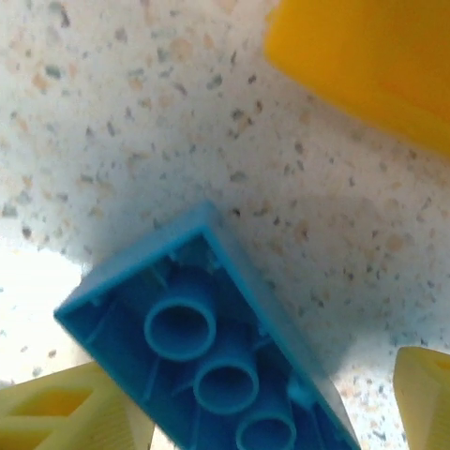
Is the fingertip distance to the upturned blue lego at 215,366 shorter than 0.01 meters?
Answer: no
